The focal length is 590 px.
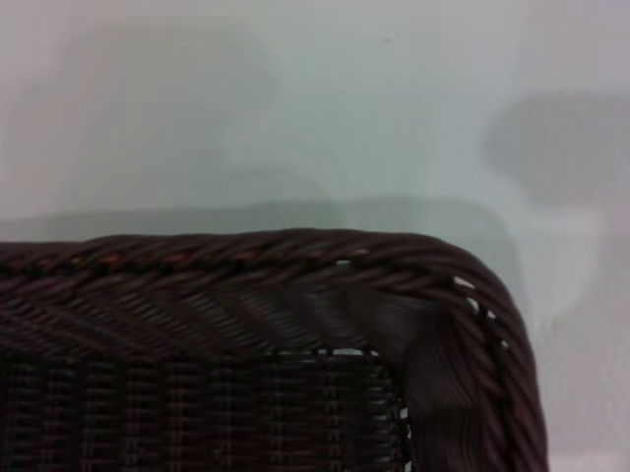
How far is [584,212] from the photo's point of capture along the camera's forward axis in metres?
0.286

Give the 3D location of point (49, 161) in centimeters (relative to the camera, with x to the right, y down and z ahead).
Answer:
(-14.8, -4.1, 32.7)

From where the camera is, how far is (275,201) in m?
0.305

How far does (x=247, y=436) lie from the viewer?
0.264m

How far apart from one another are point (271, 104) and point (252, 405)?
0.154 metres

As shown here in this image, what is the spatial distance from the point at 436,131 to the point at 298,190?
7.6cm

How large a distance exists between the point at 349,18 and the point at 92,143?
0.155 meters

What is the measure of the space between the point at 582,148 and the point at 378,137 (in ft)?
0.326

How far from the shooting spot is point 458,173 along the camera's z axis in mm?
297

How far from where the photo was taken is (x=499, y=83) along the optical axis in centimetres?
30.6

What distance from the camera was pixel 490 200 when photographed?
29.2 centimetres

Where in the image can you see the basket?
[296,324]

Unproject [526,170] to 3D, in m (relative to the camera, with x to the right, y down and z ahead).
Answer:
(0.100, -0.033, 0.294)

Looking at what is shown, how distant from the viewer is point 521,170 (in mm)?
294

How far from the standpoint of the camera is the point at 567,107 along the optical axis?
0.986 feet
